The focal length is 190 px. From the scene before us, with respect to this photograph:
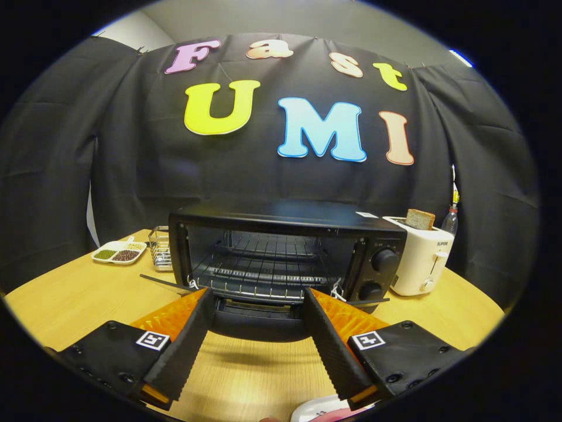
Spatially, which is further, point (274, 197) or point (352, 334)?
point (274, 197)

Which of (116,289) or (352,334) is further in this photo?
(116,289)

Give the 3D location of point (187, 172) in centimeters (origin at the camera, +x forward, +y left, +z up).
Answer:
(66.2, 35.4, 17.6)

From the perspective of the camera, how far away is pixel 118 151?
604mm

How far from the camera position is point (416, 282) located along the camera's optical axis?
29.8 centimetres

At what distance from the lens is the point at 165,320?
78mm

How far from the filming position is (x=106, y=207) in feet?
2.043

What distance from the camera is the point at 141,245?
45.4 centimetres

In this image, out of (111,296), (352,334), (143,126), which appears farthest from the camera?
(143,126)

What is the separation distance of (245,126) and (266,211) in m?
0.556

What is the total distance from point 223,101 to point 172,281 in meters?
0.759

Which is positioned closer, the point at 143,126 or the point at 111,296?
the point at 111,296

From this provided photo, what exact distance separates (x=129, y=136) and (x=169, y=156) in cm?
27.9

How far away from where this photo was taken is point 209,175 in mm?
673

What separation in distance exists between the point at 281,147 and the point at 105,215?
880 mm

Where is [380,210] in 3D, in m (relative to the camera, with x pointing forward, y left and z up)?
(0.754, -0.430, 0.008)

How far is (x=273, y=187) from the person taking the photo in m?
0.702

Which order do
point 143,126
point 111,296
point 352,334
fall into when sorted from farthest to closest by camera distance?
1. point 143,126
2. point 111,296
3. point 352,334

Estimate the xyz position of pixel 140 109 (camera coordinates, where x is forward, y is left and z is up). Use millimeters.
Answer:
(596, 637, 565)

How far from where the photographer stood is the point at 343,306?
11.0 centimetres

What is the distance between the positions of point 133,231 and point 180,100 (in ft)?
2.303

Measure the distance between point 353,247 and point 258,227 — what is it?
13.0cm

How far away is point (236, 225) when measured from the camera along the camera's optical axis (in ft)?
0.729
